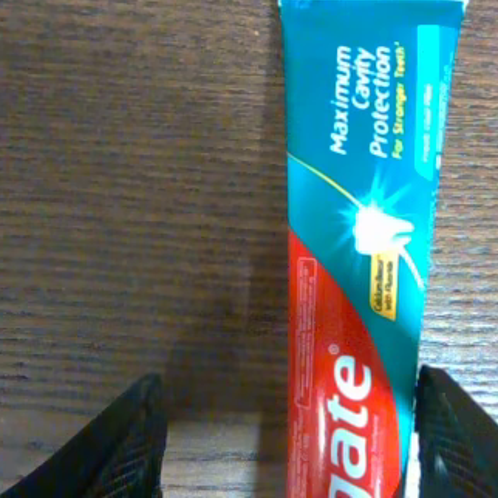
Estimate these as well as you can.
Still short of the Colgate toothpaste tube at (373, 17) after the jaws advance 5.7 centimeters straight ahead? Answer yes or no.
No.

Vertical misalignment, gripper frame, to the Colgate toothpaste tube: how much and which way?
6.6 centimeters up.

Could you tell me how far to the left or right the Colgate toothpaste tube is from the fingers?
1.8 centimeters to the right.

